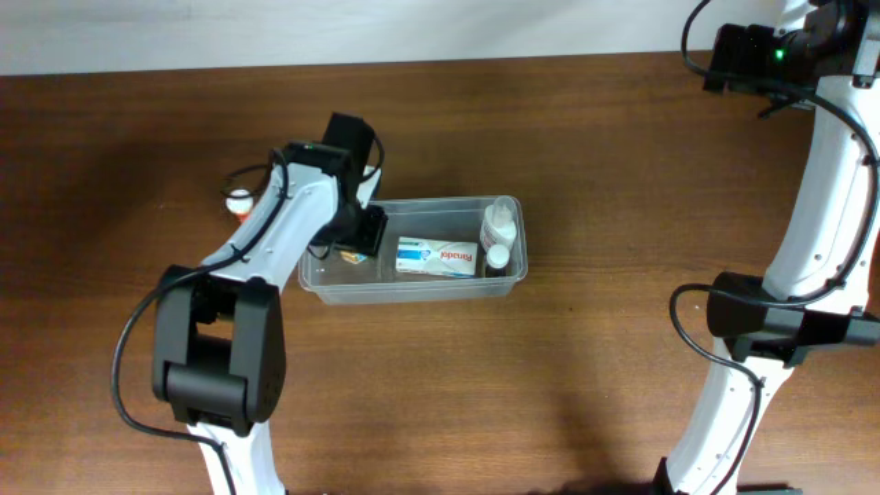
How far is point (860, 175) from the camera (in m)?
0.468
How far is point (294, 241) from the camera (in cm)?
57.1
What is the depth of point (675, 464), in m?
0.685
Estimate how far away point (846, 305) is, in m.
0.493
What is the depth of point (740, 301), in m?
0.547
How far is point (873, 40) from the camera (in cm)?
44.5
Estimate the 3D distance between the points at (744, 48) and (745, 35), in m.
0.013
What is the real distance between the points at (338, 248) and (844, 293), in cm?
56.4
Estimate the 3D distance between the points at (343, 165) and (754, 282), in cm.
41.2
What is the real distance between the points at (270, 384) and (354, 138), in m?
0.328
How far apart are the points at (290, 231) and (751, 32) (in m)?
0.488
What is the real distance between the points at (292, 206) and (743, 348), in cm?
43.5
